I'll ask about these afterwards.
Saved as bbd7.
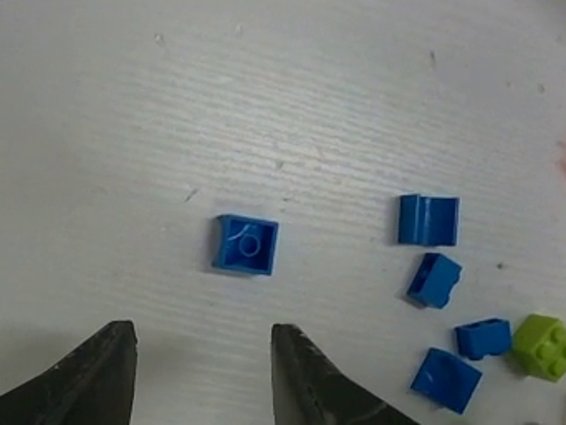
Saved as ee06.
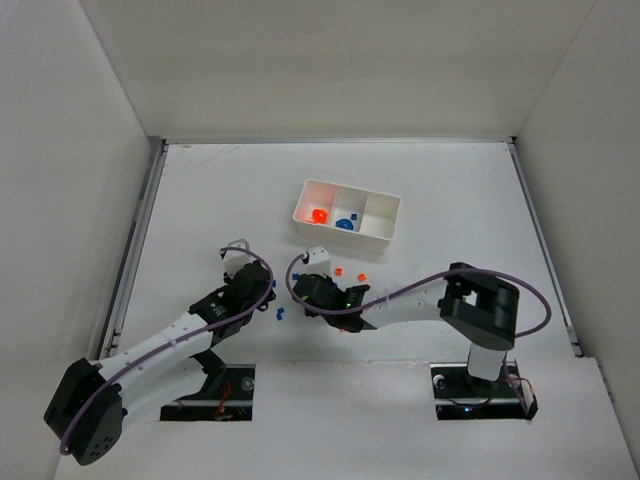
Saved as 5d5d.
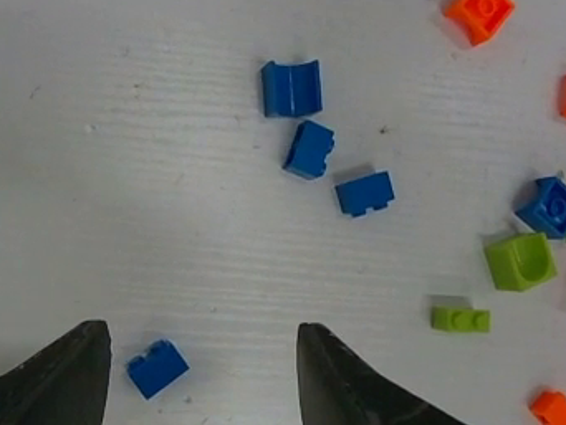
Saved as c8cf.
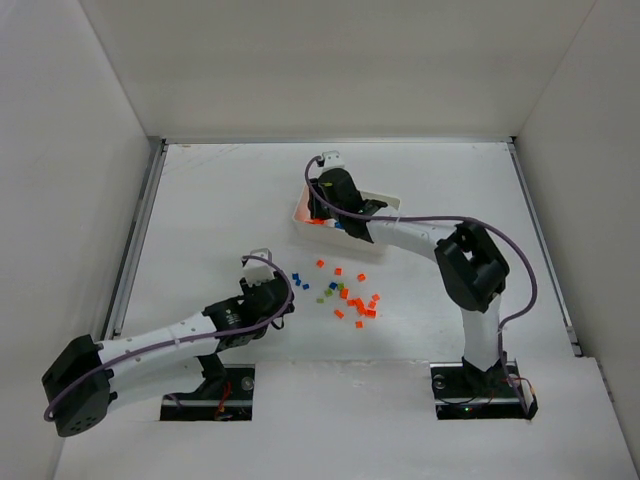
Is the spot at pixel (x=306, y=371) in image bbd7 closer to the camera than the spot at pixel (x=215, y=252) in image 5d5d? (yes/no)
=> yes
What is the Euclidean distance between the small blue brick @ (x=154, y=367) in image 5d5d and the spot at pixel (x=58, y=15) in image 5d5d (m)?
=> ~0.106 meters
